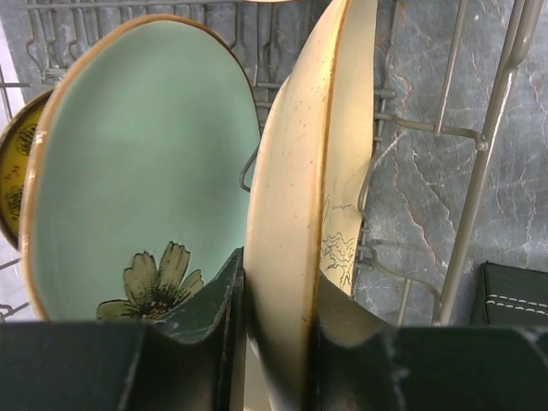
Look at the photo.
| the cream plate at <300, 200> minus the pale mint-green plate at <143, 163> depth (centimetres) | -10 |
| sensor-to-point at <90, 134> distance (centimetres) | 15 |
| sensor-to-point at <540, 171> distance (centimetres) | 22 |
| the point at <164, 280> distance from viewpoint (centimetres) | 22 |
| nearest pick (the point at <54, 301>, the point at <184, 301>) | point at <184, 301> |
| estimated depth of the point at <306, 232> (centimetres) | 8 |
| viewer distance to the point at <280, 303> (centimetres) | 9 |
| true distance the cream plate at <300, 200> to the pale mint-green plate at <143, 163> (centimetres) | 13 |
